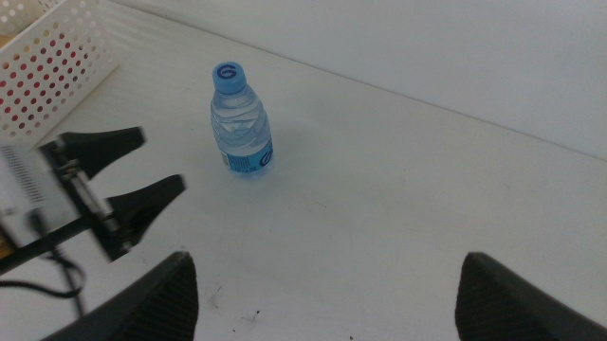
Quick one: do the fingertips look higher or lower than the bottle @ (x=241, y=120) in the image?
lower
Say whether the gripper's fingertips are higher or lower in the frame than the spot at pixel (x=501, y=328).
higher
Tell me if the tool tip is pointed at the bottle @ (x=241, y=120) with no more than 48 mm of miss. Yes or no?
no
